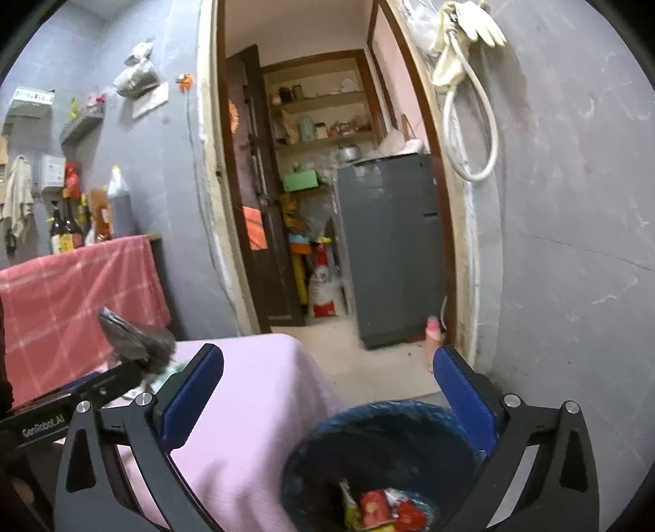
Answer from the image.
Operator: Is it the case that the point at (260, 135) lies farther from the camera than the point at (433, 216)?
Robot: Yes
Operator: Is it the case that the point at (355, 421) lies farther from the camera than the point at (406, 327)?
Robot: No
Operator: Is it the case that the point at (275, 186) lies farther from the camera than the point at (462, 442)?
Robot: Yes
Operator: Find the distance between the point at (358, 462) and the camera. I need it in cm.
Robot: 34.7 centimeters
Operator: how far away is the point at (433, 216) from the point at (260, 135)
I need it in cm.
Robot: 111.9 centimeters
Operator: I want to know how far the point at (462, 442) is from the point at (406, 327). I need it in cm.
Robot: 89.2 centimeters
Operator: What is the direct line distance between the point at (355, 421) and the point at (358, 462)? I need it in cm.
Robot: 10.2 centimeters
